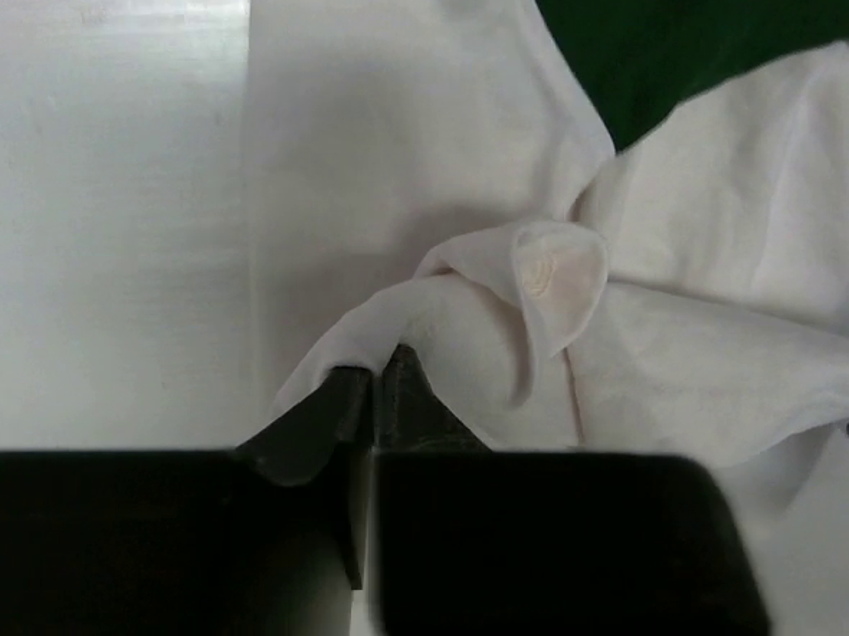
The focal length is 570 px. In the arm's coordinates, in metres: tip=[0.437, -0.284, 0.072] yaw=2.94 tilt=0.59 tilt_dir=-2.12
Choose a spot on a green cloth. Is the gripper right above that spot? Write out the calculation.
Green cloth: pixel (652, 25)
Going straight down, the gripper lands at: (356, 298)
Gap right in the image ≈ 0.089 m
Gap up in the image ≈ 0.087 m
Image right, in the arm's axes = (cos(yaw), sin(yaw)) = (cos(2.94), sin(2.94)) = (-0.980, 0.200)
Image up, in the arm's axes = (-sin(yaw), cos(yaw)) = (-0.200, -0.980)
Move = gap right × image right + gap up × image up = 0.089 × (-0.980, 0.200) + 0.087 × (-0.200, -0.980) = (-0.105, -0.067) m
Target = tip + move = (0.437, -0.284) + (-0.105, -0.067) = (0.332, -0.351) m
Distance to move = √((-0.105)² + (-0.067)²) = 0.125 m
Lined up (within 0.02 m)? 0.125 ≥ 0.02, so no
